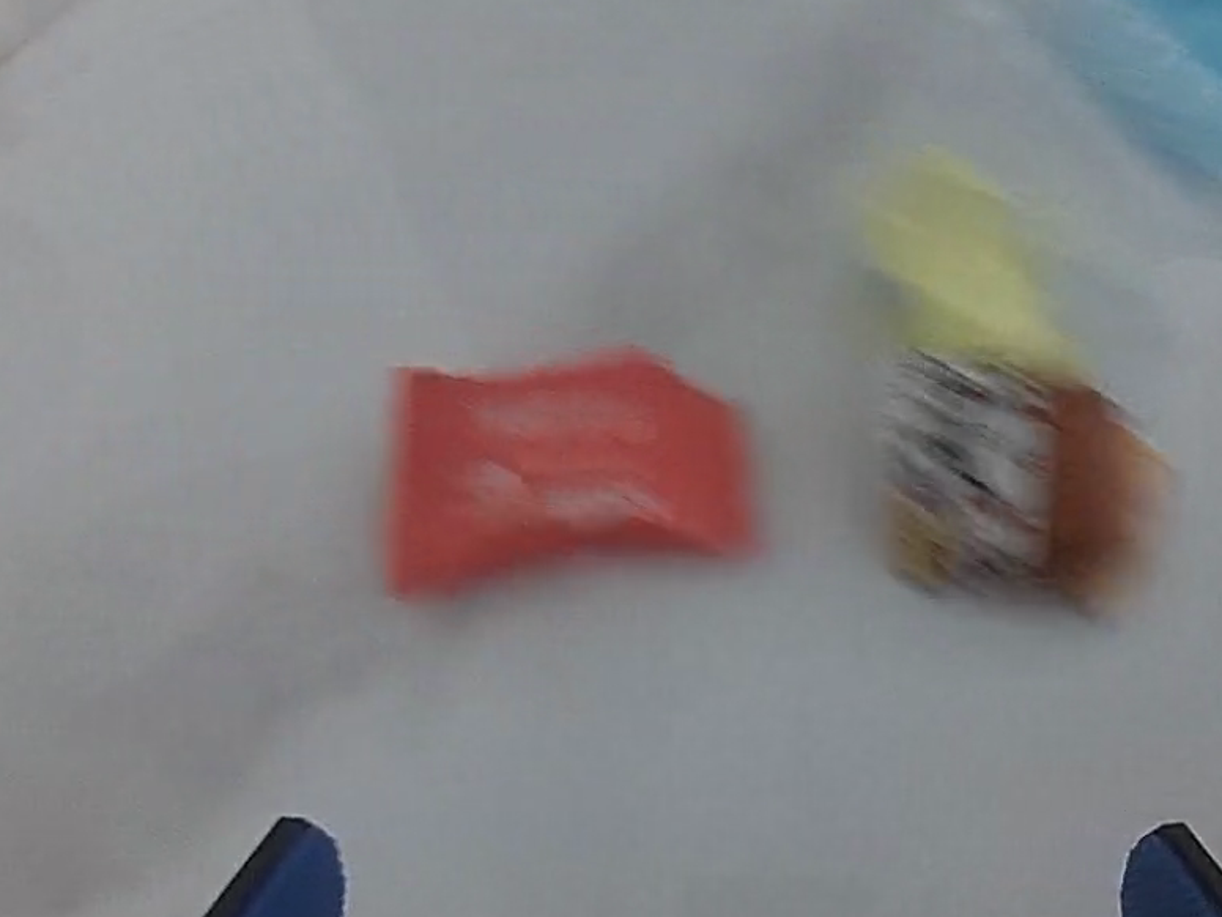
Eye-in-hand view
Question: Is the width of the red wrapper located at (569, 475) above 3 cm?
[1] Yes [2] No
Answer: 1

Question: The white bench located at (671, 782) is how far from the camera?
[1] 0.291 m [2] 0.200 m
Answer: 2

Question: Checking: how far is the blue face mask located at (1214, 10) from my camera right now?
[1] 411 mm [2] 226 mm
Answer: 2

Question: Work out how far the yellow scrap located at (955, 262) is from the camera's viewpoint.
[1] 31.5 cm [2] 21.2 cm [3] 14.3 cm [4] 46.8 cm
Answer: 2

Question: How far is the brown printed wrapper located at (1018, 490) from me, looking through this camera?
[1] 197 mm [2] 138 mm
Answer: 1

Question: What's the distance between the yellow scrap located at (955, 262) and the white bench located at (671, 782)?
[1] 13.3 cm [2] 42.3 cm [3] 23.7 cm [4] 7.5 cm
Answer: 1

